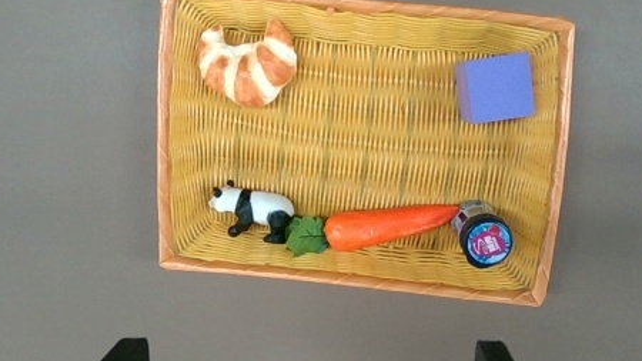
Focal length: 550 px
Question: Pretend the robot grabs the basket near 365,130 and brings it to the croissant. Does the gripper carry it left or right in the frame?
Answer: left

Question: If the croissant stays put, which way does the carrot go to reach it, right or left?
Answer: left

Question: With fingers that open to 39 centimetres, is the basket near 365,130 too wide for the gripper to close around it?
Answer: no

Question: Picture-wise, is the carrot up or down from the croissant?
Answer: down

